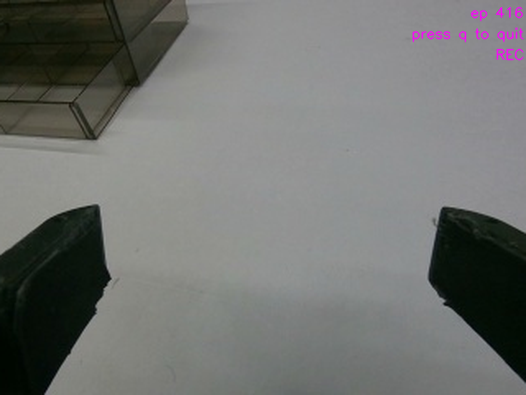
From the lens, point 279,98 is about 26 cm away.
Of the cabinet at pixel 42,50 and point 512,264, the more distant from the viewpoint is the cabinet at pixel 42,50.
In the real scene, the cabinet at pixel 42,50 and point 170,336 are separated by 28 cm, point to point.
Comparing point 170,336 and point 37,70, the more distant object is point 37,70.
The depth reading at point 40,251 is 6 cm.
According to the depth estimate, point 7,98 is 29 cm from the camera.
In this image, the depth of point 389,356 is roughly 14 cm.
